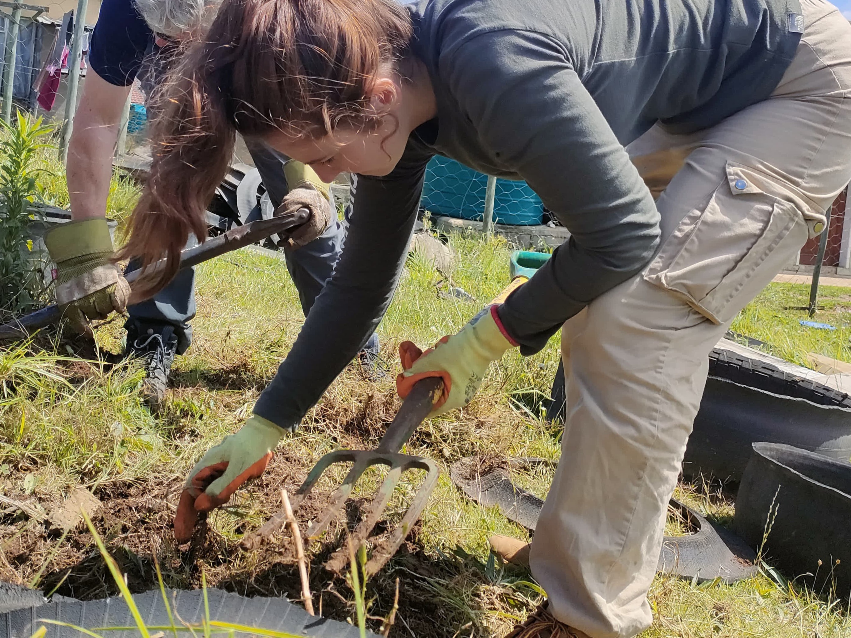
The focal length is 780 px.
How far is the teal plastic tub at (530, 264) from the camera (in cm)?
370.7
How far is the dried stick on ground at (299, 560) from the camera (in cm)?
129.8
